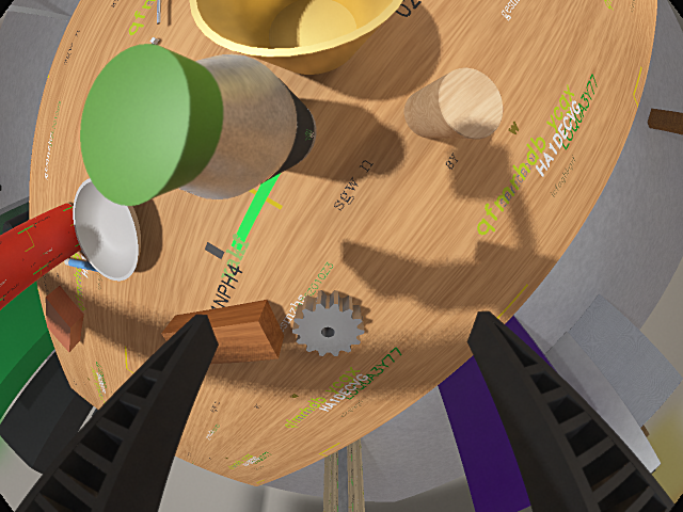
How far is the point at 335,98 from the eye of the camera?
0.14m

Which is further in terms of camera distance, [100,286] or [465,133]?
[100,286]

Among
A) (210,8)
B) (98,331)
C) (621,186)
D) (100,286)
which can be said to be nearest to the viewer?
(210,8)

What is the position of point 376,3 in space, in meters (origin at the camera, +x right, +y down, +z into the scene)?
(0.016, -0.120, 0.080)

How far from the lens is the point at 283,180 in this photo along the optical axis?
0.16 metres

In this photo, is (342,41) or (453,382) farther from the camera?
(453,382)

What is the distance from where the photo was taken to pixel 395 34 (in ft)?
0.39

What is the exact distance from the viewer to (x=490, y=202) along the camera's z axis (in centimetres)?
16.5

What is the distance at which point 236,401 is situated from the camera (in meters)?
0.26

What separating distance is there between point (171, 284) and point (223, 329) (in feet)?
0.23

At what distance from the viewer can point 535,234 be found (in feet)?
0.58

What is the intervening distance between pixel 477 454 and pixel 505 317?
1.41 metres

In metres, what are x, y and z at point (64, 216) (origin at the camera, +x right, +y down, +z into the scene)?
(-0.259, -0.037, 0.139)

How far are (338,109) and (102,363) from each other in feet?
1.54

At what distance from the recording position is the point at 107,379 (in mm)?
277

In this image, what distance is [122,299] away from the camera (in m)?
0.20

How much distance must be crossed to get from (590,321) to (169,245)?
2.50 m
